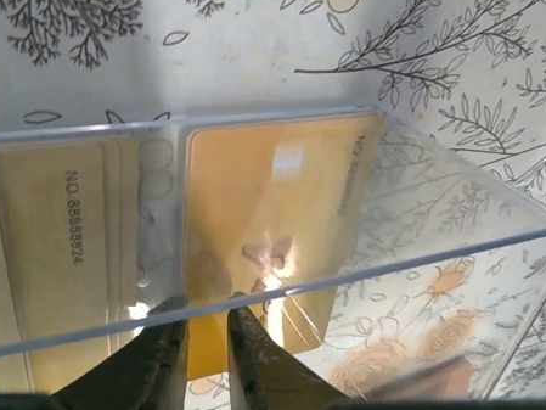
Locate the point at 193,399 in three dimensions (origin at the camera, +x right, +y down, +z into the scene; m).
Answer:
(-0.028, 0.070, 0.181)

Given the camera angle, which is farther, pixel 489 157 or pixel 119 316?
pixel 489 157

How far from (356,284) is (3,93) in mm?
130

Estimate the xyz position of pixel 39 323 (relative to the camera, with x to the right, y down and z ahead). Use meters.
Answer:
(-0.062, 0.031, 0.131)

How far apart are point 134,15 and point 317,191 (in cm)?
7.1

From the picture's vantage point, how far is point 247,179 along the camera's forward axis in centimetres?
13.9

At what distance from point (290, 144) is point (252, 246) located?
31 millimetres

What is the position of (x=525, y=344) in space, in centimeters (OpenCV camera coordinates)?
(12.8, 7.2, 27.7)

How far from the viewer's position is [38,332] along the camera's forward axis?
0.132 m

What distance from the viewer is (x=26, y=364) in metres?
0.140

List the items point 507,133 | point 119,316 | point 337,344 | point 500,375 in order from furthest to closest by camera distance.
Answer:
point 500,375 > point 337,344 > point 507,133 > point 119,316

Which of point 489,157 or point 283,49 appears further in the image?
point 489,157

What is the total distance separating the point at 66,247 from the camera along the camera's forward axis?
12.4 centimetres

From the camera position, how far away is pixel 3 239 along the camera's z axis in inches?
4.54

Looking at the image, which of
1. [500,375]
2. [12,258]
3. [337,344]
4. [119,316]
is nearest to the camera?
[12,258]

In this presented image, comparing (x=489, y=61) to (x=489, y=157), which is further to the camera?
(x=489, y=157)

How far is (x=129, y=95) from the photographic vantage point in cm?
11.4

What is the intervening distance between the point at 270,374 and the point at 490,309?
18.0 centimetres

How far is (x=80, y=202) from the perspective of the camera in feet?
0.396

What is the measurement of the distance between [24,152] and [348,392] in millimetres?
171

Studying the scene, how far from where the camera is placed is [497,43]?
156 millimetres

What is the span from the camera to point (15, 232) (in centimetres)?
11.6

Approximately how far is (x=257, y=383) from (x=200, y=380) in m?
0.101
